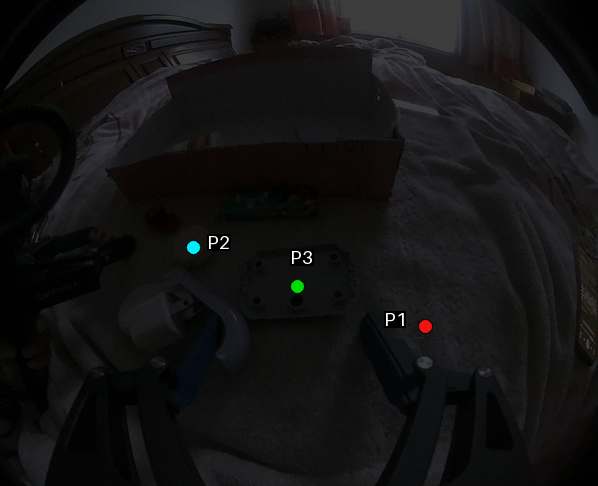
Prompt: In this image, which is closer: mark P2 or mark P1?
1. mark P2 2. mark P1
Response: 2

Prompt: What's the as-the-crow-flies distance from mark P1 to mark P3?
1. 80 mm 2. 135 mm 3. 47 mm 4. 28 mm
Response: 1

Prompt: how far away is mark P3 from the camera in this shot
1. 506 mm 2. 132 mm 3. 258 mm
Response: 2

